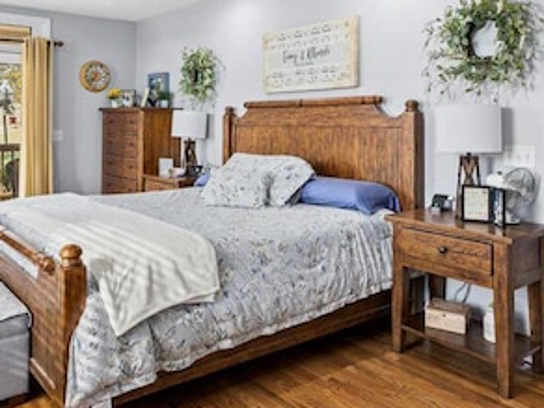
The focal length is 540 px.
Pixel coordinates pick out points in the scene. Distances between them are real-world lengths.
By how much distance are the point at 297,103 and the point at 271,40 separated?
0.64 metres

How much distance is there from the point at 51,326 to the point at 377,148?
2.35 m

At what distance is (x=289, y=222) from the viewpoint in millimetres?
3172

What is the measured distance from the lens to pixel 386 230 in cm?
335

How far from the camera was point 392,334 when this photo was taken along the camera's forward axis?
3.43 m

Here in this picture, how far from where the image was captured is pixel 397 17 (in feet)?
11.6

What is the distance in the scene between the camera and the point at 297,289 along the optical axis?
286 cm

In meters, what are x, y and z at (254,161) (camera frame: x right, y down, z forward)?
(-0.14, -0.34, 4.09)

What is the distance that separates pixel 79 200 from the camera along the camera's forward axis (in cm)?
349

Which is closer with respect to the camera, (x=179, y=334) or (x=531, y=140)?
(x=179, y=334)

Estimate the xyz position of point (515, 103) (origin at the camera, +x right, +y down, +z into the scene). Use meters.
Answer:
(1.36, -0.58, 3.09)

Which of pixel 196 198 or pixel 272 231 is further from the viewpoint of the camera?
pixel 196 198

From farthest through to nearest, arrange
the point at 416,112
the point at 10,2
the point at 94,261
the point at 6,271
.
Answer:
the point at 10,2 > the point at 416,112 > the point at 6,271 > the point at 94,261

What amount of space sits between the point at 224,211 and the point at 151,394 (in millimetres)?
1249

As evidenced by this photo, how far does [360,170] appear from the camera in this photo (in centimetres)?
385

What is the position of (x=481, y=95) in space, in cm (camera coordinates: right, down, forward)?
(123, -65, 320)

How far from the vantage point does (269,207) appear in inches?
145

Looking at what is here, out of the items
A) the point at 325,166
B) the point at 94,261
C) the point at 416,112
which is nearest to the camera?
the point at 94,261

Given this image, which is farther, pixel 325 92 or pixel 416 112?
pixel 325 92

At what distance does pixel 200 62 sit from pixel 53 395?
3.60m

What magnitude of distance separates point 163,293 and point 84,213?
95 centimetres

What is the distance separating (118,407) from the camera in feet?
8.74

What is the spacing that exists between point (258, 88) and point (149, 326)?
286 centimetres
